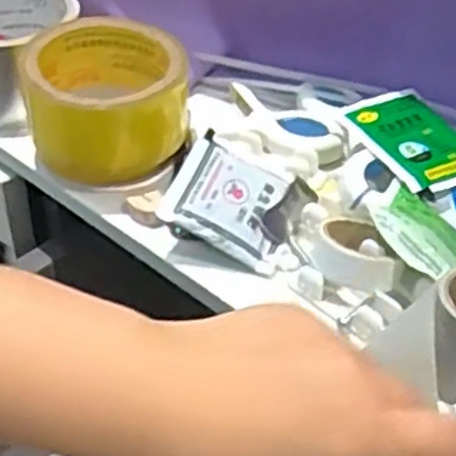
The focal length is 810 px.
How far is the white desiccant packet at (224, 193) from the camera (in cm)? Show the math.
Opposite edges: (171, 183), (281, 244)
Actual size: about 6.8 cm
Size in the image = sqrt((281 - 171)^2 + (244 - 183)^2) = 126 px
Depth = focal length * actual size / size in the image = 810 * 6.8 / 126 = 43.7 cm
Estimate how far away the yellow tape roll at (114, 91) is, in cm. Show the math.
Opposite edges: (19, 84), (188, 84)
Actual size: about 10.0 cm
Size in the image = 188 - 19 = 169 px
Depth = focal length * actual size / size in the image = 810 * 10.0 / 169 = 47.9 cm
